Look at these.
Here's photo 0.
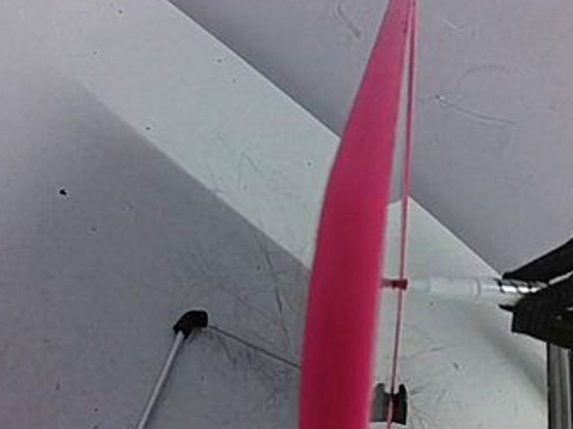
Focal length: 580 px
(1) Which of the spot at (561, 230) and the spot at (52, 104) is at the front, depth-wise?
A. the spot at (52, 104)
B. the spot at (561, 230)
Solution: A
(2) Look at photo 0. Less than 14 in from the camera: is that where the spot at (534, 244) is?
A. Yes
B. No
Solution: B
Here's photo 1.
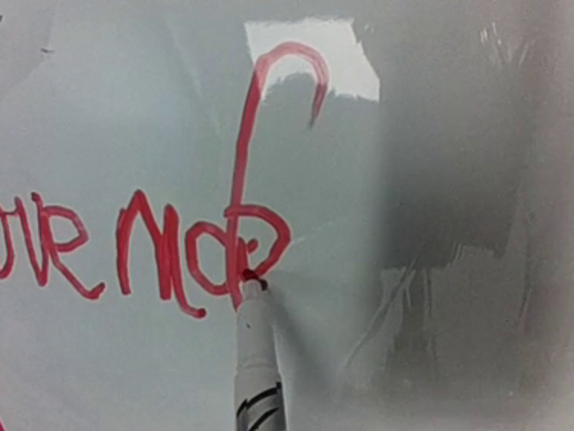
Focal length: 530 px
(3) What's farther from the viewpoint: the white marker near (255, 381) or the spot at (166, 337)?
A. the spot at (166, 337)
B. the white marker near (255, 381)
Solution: A
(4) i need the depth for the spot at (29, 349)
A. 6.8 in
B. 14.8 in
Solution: A
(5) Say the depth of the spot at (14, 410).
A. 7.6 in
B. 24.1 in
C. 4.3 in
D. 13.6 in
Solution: A
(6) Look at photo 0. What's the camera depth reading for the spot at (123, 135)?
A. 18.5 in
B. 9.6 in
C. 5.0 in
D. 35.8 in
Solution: A
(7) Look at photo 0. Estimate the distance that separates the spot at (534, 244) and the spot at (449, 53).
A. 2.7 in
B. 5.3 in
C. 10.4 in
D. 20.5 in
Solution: C
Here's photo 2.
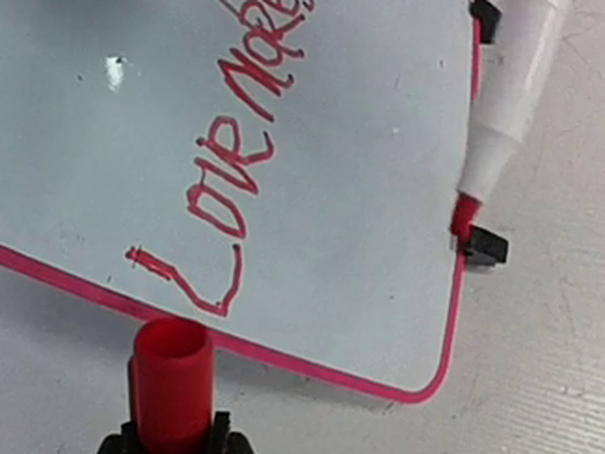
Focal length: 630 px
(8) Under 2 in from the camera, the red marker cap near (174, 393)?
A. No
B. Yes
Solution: A
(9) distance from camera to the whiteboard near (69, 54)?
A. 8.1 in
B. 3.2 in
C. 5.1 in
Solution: A
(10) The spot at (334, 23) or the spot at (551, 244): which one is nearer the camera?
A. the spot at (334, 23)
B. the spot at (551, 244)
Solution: A
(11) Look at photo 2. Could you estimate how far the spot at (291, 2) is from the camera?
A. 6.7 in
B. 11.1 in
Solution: B
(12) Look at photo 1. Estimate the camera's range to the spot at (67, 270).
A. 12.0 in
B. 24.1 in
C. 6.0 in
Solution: C
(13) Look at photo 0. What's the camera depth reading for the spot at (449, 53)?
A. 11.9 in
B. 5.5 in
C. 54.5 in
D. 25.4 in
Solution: D
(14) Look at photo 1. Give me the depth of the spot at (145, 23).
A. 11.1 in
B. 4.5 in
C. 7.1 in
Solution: B
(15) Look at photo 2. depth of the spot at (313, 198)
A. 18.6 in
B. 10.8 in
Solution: B
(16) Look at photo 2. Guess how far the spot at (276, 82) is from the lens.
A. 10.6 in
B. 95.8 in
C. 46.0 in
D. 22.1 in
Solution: A
